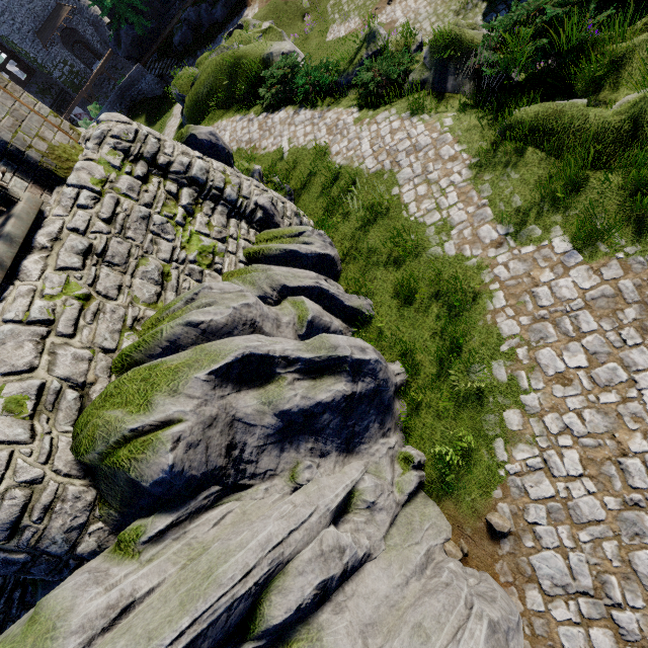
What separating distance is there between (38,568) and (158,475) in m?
1.58

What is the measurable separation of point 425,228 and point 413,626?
687cm

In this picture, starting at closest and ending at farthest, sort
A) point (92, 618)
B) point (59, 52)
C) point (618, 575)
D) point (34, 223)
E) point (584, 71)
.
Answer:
point (92, 618) → point (618, 575) → point (34, 223) → point (584, 71) → point (59, 52)

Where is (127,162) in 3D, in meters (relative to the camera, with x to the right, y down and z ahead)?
(-3.67, -3.01, 6.04)

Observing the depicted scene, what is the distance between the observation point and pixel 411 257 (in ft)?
23.9

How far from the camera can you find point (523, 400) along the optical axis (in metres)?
5.21

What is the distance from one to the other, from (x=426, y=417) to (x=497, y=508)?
1.63m

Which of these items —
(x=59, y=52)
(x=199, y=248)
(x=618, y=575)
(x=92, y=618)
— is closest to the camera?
(x=92, y=618)

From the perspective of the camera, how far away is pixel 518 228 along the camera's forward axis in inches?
245

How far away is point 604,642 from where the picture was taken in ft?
13.6

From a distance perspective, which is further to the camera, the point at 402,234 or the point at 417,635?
the point at 402,234

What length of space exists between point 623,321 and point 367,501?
4687mm

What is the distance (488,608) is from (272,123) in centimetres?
1529

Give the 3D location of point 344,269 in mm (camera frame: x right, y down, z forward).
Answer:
(522, -1361, 8141)

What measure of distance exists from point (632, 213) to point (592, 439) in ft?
12.1

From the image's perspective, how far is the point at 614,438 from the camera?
4582 mm

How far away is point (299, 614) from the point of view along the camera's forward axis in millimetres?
3420

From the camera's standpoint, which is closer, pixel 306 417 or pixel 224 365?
pixel 224 365

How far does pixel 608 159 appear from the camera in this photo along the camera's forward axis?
570cm

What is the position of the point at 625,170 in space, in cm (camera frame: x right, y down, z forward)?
(506, -258, 545)

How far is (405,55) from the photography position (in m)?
10.5

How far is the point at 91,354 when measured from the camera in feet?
14.0

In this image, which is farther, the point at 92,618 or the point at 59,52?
the point at 59,52
